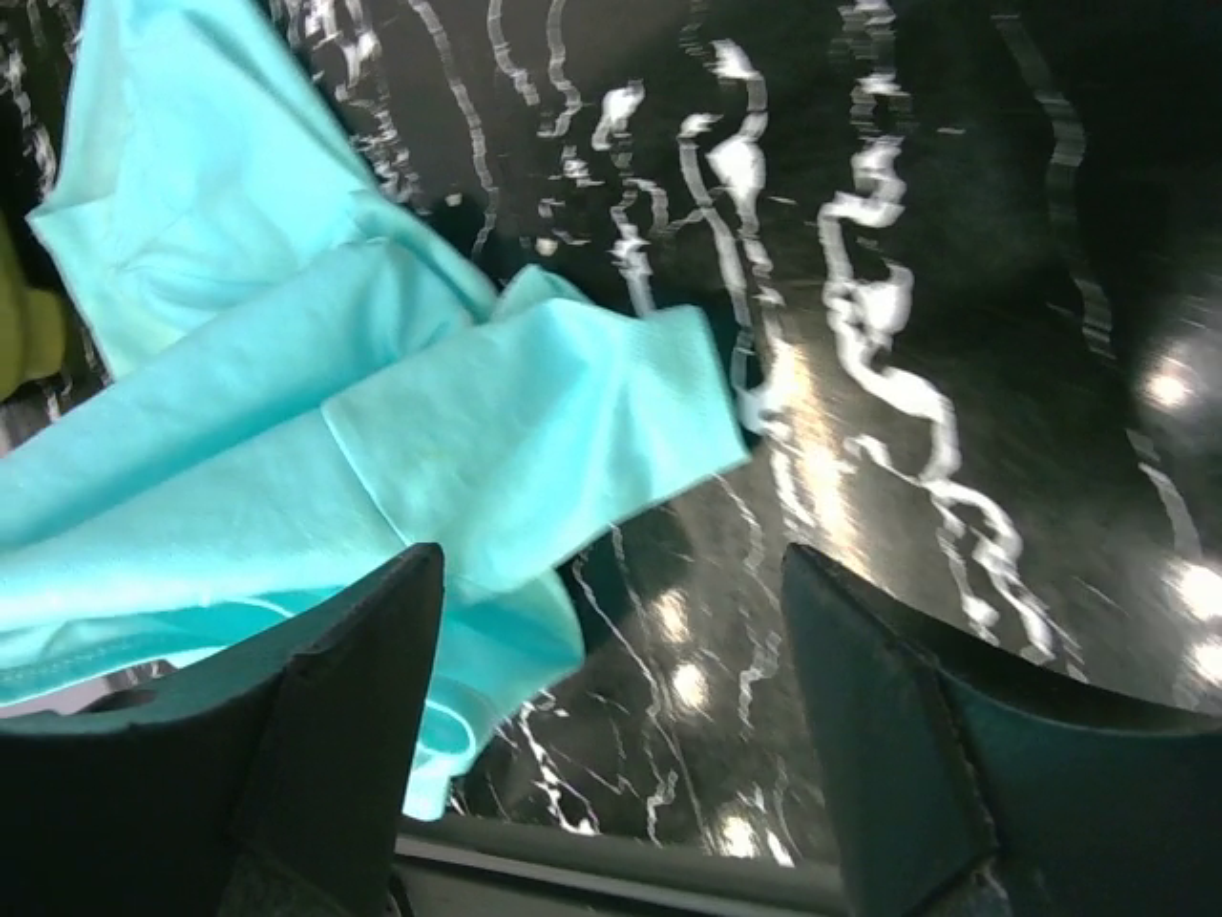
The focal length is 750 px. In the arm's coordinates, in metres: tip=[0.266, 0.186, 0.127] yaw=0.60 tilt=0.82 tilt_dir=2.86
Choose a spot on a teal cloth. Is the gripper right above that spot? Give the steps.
Teal cloth: at (333, 400)
Going straight down, the gripper lands at: (819, 444)
Gap right in the picture: about -0.124 m
Gap up in the picture: about 0.017 m
Picture right, in the arm's axes = (cos(yaw), sin(yaw)) = (cos(0.60), sin(0.60)) = (0.825, 0.565)
Picture up, in the arm's axes = (-sin(yaw), cos(yaw)) = (-0.565, 0.825)
Move = gap right * picture right + gap up * picture up = -0.124 * (0.825, 0.565) + 0.017 * (-0.565, 0.825) = (-0.112, -0.056) m
Target = tip + move = (0.266, 0.186) + (-0.112, -0.056) = (0.154, 0.130) m
Distance to move = sqrt((-0.112)^2 + (-0.056)^2) = 0.125 m
Lined up (within 0.02 m)? 0.125 >= 0.02, so no
